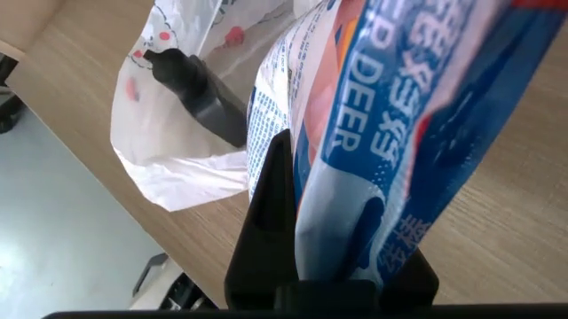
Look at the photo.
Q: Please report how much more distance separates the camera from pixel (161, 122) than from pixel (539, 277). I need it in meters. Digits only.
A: 0.105
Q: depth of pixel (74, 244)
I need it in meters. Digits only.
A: 1.312
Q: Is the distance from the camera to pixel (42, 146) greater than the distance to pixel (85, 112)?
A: Yes
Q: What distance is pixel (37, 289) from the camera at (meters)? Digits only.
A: 1.290
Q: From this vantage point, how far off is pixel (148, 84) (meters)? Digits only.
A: 0.341
